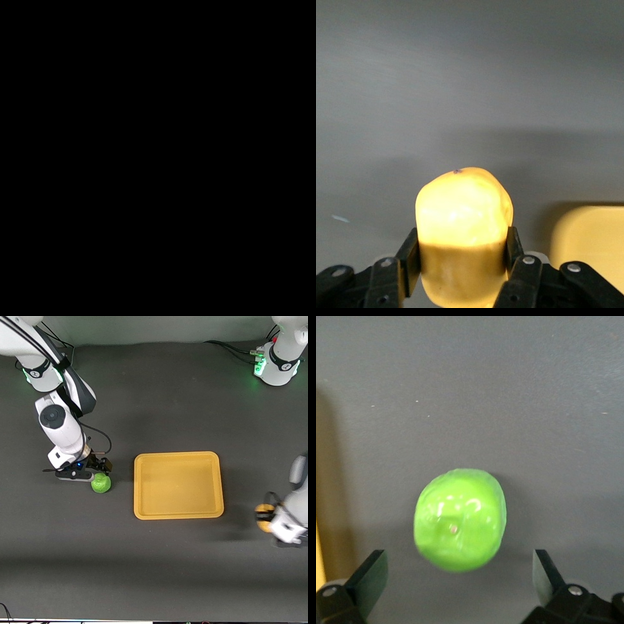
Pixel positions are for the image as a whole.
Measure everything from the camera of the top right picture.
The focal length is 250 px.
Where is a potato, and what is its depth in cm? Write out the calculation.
Pixel: (464, 224)
Edge pixels: (417, 237), (506, 237)
Apparent span = 506 - 417 = 89 px
Actual span ≈ 5.2 cm
Depth = focal length · actual span / apparent span = 250 · 5.2 / 89 = 14.6 cm
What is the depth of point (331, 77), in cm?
24.5
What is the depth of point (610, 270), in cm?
28.6
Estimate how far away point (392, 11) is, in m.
0.234
